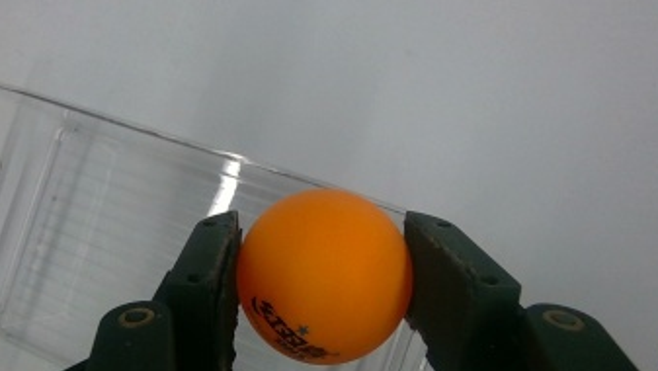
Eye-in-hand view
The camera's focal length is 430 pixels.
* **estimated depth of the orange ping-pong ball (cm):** 7
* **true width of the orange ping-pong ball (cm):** 3
